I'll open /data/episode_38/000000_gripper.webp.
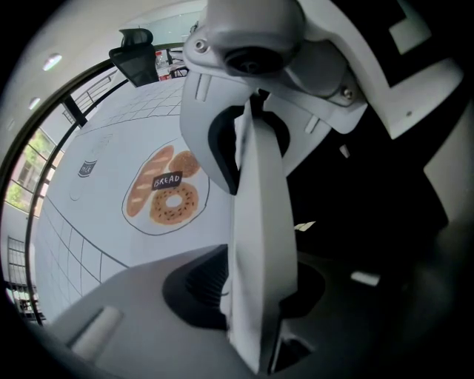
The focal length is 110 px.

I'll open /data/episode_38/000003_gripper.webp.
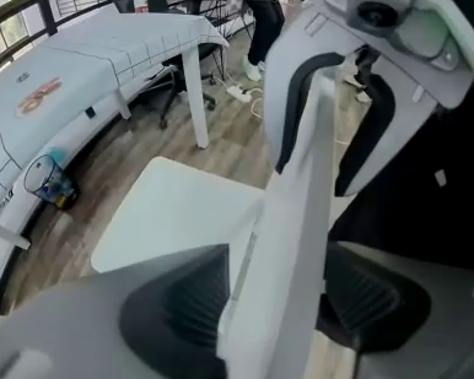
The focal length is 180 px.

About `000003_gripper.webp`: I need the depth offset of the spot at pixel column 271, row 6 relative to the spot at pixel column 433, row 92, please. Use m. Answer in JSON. {"estimate_m": 0.879}
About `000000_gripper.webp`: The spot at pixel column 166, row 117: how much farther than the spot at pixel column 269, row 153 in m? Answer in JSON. {"estimate_m": 0.124}
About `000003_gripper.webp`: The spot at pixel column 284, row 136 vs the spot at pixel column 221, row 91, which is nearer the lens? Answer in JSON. {"estimate": "spot at pixel column 284, row 136"}
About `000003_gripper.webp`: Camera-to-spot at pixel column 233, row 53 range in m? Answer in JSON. {"estimate_m": 1.775}
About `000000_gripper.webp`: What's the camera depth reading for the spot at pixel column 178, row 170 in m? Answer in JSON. {"estimate_m": 0.150}
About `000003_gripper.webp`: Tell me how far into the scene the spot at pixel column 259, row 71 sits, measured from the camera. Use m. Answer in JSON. {"estimate_m": 1.447}
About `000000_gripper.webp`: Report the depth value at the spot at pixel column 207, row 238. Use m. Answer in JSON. {"estimate_m": 0.118}
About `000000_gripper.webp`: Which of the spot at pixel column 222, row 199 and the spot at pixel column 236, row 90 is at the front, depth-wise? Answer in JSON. {"estimate": "spot at pixel column 236, row 90"}
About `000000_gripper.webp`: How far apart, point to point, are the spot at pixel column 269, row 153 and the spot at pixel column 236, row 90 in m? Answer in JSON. {"estimate_m": 0.048}
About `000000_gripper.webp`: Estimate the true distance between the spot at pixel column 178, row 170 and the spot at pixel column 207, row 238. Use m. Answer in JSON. {"estimate_m": 0.105}
